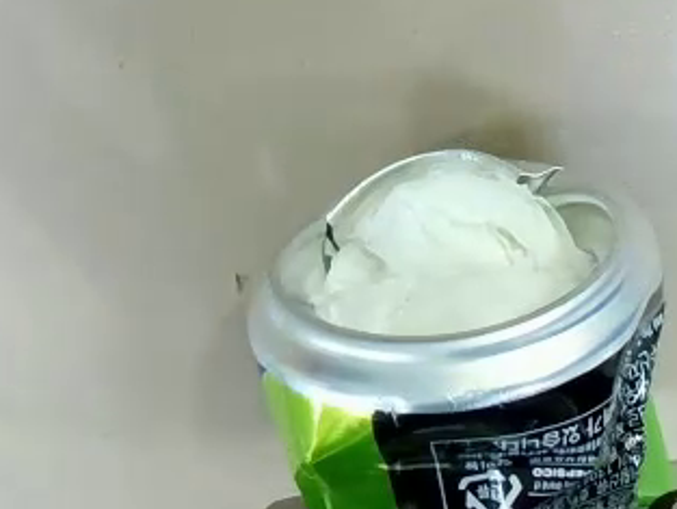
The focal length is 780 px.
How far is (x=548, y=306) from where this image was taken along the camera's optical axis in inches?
3.70

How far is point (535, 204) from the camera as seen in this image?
0.103 meters

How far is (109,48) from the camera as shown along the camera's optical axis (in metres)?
0.133

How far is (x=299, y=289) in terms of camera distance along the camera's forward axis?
0.344ft

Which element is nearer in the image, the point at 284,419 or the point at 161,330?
the point at 284,419

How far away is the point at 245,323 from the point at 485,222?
69mm

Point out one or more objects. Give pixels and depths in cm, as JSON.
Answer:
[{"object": "dark crushed can", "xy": [470, 410], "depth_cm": 9.4}]

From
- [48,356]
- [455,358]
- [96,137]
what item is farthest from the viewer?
[48,356]

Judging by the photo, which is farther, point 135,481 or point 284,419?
point 135,481

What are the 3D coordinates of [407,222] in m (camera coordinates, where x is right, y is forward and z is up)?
(0.009, 0.104, 0.004)

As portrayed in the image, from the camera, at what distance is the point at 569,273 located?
98 millimetres

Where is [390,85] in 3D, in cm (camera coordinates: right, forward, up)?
(0.9, 13.2, 2.9)

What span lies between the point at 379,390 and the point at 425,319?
0.035ft

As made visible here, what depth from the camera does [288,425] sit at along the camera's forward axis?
0.104 m

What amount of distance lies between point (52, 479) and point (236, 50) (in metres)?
0.119

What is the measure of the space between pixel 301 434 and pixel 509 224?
3.9 cm

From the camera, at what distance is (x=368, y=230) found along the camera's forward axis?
10.5 cm

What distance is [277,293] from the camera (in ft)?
0.347
